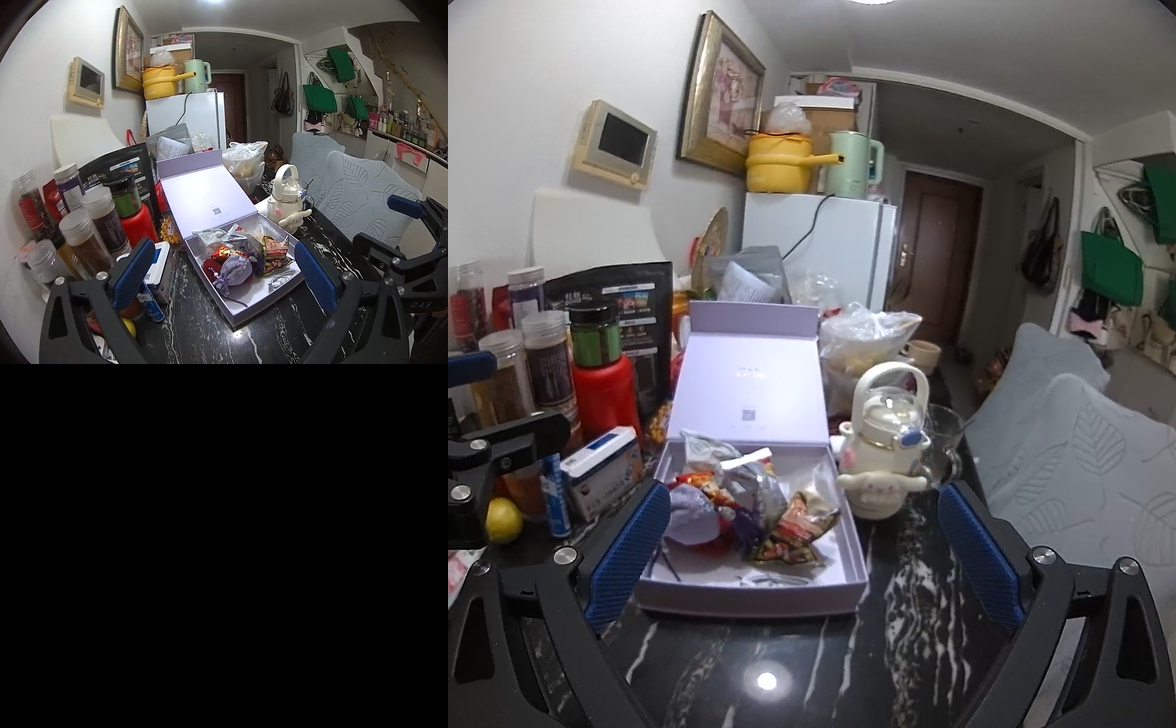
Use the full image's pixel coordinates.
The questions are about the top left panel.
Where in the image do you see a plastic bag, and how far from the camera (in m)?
(246, 165), 0.609 m

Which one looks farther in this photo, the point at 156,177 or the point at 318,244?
the point at 156,177

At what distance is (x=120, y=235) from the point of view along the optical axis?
0.843ft

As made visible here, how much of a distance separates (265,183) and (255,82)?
3.202 metres

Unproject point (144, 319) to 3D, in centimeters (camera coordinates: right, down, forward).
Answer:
(-15.7, 26.0, 24.3)

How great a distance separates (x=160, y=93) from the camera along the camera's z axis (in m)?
0.891

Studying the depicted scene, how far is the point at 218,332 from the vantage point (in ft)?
0.758

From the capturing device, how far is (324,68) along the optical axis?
4.943 feet

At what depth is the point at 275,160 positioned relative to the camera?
2498mm

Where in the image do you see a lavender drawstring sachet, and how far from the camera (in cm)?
(235, 269), 27.8 cm

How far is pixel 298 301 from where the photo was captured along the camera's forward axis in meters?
0.272

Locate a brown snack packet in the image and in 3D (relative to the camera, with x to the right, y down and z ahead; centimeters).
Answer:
(276, 252), at (11.5, 13.6, 34.2)

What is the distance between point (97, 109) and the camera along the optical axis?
473 mm

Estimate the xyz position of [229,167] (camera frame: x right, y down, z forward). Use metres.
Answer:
(0.021, -0.076, 0.593)

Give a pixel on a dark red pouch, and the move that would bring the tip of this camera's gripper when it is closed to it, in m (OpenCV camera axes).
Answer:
(210,266), offset (-0.025, 0.117, 0.185)

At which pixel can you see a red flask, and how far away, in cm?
[137,221], 31.7 cm

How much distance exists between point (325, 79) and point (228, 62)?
1949 millimetres

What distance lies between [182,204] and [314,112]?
198.3 centimetres

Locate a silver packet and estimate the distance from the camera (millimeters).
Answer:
[241,241], 387 millimeters

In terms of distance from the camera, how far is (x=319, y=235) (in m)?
0.441

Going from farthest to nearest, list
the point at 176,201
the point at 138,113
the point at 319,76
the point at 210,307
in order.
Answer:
1. the point at 319,76
2. the point at 138,113
3. the point at 176,201
4. the point at 210,307

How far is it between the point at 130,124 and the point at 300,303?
1103mm

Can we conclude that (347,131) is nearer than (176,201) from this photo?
No
